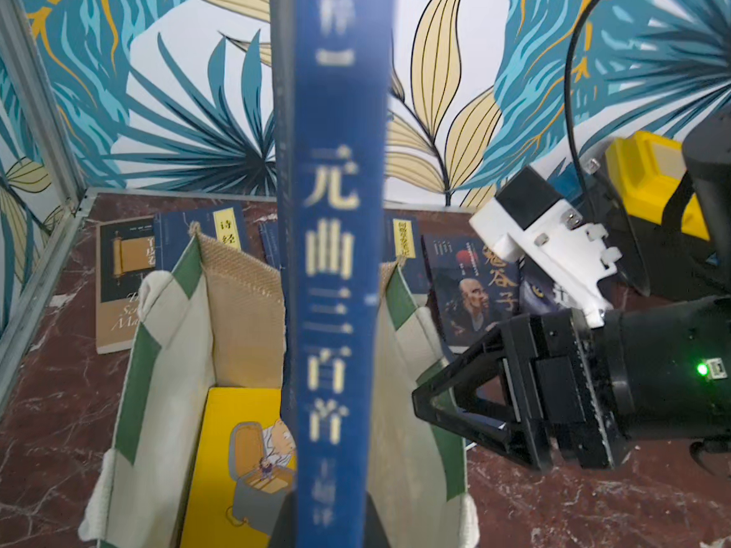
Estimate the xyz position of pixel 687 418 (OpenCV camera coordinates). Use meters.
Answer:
(0.135, 0.058, 0.192)

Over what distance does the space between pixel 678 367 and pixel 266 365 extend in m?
0.318

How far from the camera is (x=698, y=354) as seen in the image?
0.190m

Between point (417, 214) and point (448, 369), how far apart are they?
1.778 ft

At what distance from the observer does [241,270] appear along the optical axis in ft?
1.023

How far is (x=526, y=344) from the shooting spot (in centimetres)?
21.0

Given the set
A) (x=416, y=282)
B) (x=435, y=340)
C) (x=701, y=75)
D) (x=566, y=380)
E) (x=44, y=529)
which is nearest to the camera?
(x=566, y=380)

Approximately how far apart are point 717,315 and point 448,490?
164 millimetres

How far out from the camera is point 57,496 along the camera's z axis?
0.378m

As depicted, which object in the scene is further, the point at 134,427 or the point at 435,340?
the point at 435,340

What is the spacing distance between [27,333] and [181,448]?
324 millimetres

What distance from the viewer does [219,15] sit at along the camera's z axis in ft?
1.749

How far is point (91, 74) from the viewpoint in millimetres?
550

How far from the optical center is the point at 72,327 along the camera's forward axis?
487 mm

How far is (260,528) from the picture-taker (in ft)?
1.196

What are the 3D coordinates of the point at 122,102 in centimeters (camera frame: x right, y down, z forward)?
(-36.1, -23.8, 58.5)

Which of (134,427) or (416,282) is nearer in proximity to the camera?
(134,427)

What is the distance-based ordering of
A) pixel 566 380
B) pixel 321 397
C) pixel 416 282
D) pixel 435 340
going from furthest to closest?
pixel 416 282
pixel 435 340
pixel 566 380
pixel 321 397

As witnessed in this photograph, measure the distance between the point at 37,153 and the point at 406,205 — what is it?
0.605m

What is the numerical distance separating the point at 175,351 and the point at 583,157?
77.7 cm

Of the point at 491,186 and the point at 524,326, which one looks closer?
the point at 524,326

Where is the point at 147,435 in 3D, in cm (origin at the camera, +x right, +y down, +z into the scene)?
(-13.8, 9.5, 25.0)

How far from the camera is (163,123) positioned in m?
0.618
